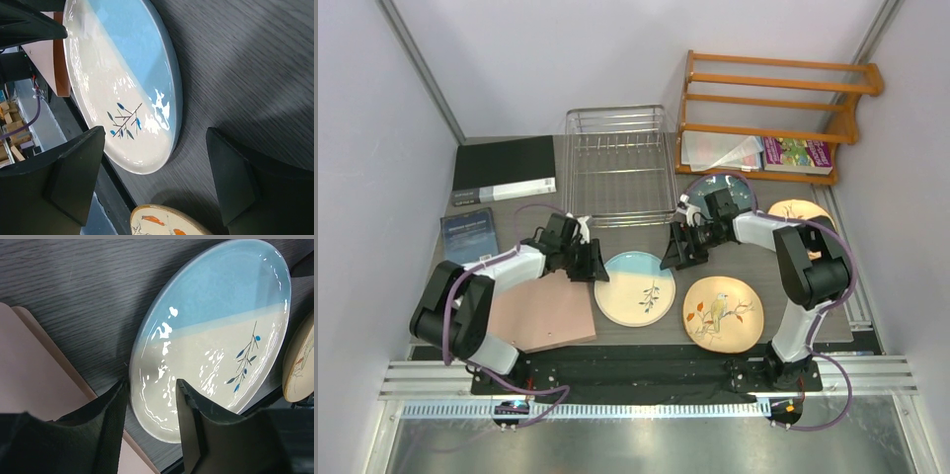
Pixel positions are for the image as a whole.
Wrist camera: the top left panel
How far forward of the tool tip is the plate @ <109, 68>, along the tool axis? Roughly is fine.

In the gripper's forward direction, the gap from the tips to the plate @ <109, 68> measures 9 cm.

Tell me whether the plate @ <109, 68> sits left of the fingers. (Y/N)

Y

